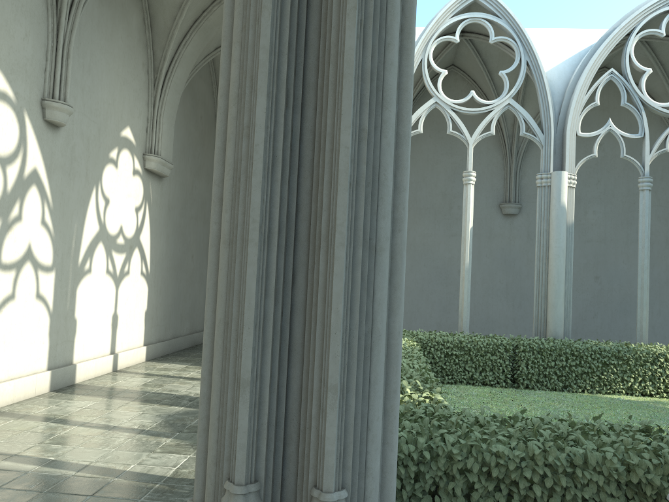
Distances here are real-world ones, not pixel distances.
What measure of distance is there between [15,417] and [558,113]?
1054cm

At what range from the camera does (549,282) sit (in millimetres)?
10920

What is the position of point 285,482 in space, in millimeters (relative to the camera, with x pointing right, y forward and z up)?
(-244, 2866, -1146)

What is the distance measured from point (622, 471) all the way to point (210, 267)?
249cm

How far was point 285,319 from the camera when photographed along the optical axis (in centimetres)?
288

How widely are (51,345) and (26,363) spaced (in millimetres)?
585

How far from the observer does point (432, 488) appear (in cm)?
326

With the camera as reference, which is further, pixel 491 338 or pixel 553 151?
pixel 553 151

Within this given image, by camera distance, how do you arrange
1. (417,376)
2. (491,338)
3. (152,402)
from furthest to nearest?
1. (491,338)
2. (152,402)
3. (417,376)

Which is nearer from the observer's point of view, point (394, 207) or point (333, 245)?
point (333, 245)

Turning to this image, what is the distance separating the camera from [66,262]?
8.68 m

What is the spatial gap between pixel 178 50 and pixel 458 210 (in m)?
8.11

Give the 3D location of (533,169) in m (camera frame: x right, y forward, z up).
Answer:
(5.29, 15.40, 2.16)

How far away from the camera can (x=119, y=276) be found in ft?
34.2

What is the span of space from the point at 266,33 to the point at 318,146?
59 centimetres

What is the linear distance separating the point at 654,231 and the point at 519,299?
153 inches

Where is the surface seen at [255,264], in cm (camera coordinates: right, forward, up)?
(-37, 274, -6)

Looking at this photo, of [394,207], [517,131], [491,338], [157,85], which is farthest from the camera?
[517,131]

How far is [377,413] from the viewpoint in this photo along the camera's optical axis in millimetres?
2850

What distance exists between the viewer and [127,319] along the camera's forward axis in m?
10.9

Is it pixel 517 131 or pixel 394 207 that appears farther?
pixel 517 131

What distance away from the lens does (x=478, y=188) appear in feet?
50.9

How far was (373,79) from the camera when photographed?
2.86 m
